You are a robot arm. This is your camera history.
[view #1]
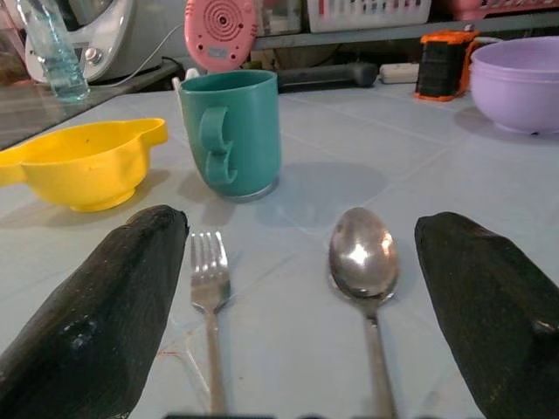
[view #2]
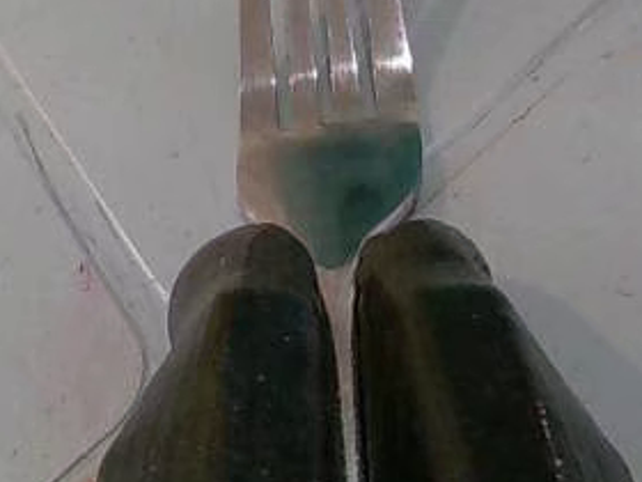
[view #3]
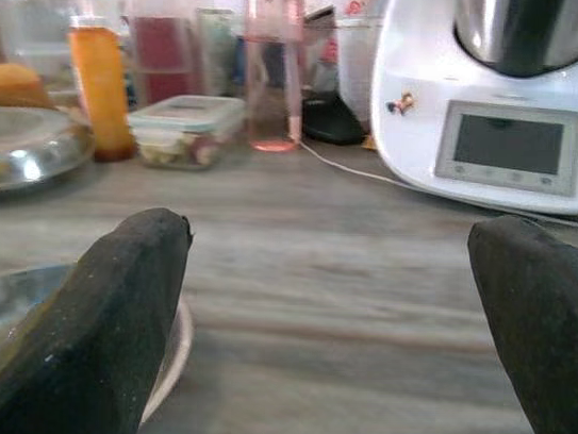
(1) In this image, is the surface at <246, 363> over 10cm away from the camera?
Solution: Yep.
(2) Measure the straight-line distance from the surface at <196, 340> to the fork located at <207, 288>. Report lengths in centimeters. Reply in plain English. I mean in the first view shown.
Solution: It's about 3.7cm.
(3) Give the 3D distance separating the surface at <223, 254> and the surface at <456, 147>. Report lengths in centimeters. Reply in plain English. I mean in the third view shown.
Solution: Best guess: 24.9cm.
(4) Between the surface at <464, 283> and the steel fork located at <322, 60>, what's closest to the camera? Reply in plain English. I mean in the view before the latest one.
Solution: The closer one is the surface at <464, 283>.
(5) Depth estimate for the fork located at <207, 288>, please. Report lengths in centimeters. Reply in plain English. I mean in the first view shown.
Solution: Its depth is about 21.3cm.
